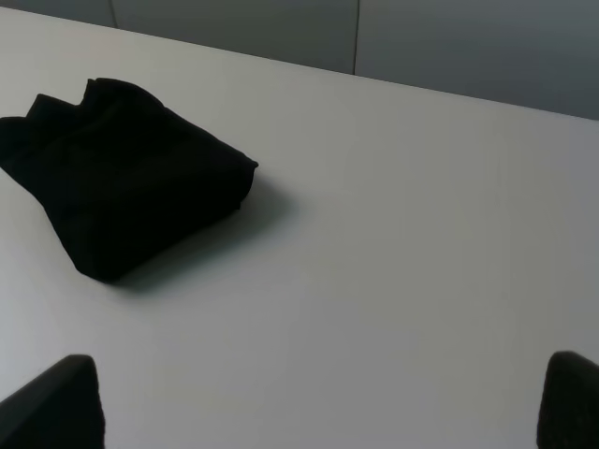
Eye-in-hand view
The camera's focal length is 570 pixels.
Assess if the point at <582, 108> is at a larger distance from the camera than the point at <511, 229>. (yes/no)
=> yes
